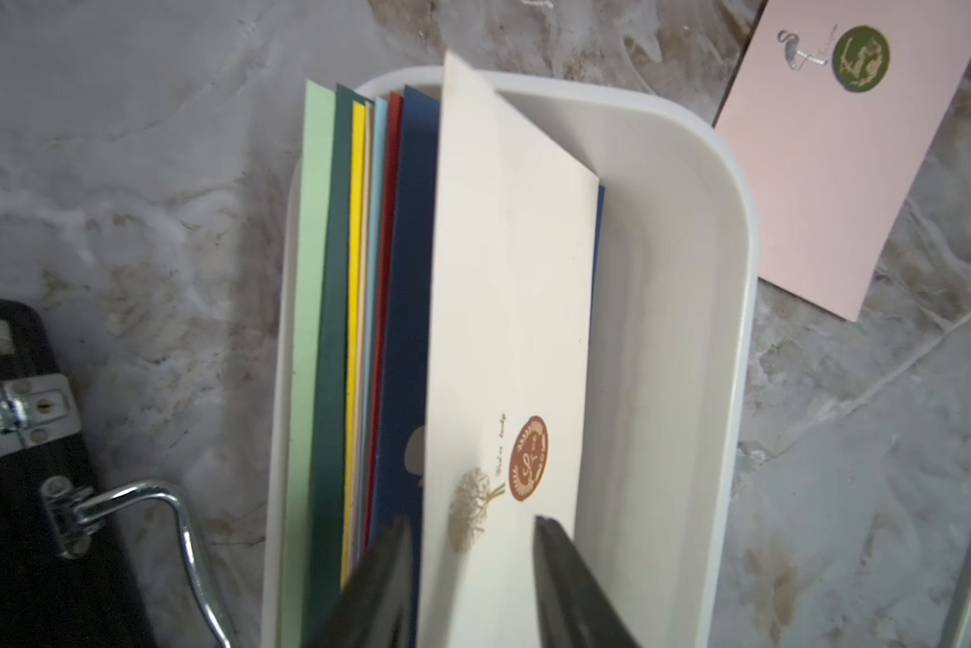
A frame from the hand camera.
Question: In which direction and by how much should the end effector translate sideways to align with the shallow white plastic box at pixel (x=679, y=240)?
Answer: right: 8.4 centimeters

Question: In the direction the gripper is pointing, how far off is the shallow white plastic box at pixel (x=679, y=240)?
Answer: ~8.9 centimeters

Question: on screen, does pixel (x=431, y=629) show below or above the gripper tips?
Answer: below

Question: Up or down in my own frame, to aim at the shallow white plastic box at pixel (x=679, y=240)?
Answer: up

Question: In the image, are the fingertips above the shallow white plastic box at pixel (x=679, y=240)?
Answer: no

